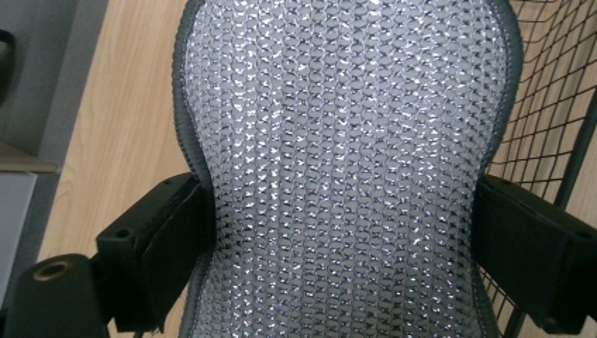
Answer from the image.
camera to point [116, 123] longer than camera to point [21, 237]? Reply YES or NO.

NO

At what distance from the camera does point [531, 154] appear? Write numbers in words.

Nineteen centimetres

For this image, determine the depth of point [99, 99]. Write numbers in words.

Thirty-two centimetres

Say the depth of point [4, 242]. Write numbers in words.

One hundred eighteen centimetres

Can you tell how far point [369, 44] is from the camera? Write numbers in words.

Seven centimetres

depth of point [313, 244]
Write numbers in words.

Eight centimetres

